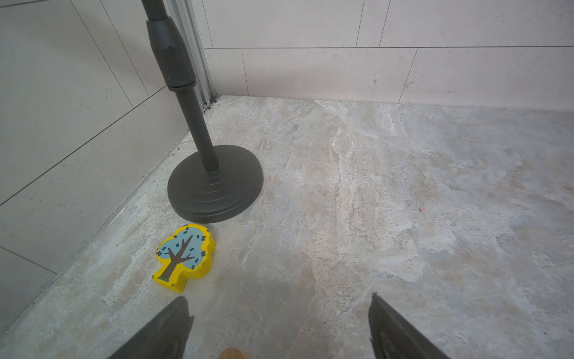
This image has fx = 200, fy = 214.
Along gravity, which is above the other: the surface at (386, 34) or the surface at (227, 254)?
the surface at (386, 34)

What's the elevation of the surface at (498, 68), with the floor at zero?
3.8 centimeters

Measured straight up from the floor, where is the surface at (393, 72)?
3.2 centimeters

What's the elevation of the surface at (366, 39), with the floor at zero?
7.9 centimeters

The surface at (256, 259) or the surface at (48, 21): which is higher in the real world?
the surface at (48, 21)

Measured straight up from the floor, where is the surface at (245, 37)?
8.7 centimeters

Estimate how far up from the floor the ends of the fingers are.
6.9 centimeters

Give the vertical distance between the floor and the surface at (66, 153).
5.2 centimeters

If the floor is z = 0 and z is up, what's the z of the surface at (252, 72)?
3.3 centimeters

